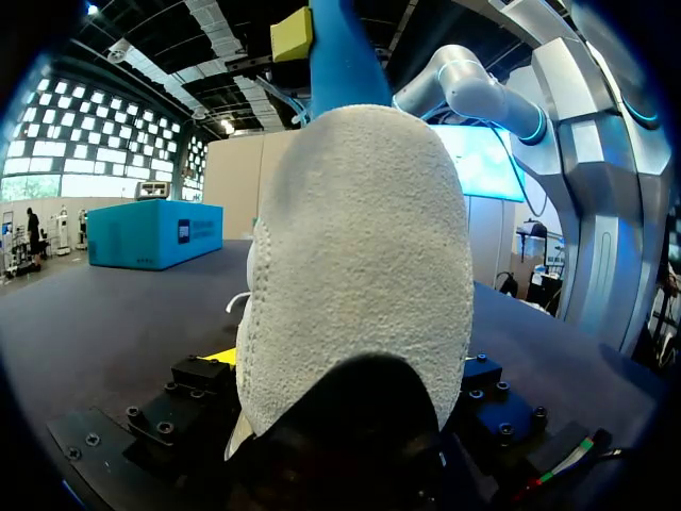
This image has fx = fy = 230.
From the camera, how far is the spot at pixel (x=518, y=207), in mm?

Its depth is about 2241 mm.

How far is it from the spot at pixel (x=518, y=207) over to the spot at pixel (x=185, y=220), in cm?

Roughly 336.4 cm.

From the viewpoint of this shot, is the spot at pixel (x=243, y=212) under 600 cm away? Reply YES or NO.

YES.

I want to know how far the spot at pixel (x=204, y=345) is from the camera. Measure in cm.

Close to 15.0 cm.

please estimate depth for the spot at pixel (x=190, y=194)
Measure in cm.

About 518.9 cm from the camera.

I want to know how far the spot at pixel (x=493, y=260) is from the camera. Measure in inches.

About 89.9 in.

